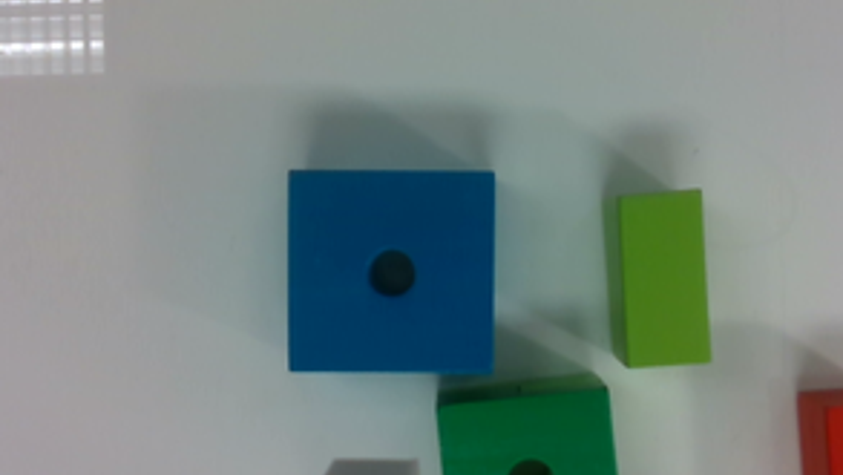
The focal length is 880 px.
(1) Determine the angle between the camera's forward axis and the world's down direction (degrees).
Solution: 3 degrees
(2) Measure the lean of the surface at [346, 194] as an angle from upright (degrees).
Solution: 88 degrees
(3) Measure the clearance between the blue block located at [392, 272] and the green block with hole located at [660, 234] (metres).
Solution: 0.043 m
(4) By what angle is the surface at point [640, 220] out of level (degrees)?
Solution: 1 degree
